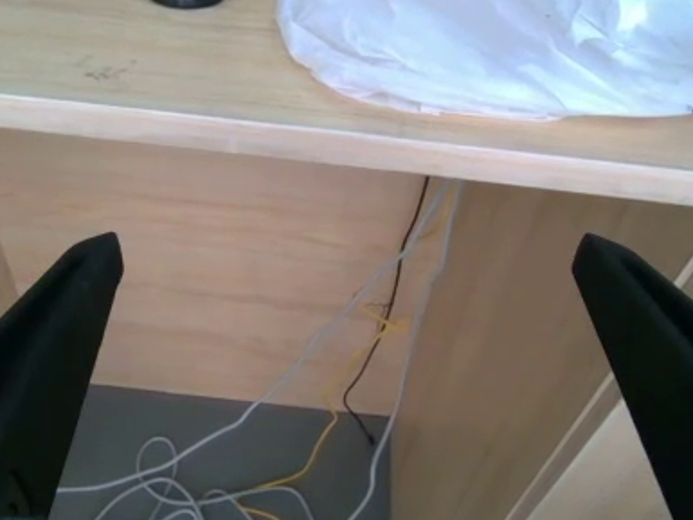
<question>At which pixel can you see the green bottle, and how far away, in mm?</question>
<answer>I don't see the green bottle anywhere in the frame.</answer>
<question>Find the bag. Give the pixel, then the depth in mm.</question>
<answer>(546, 22), 265 millimetres</answer>
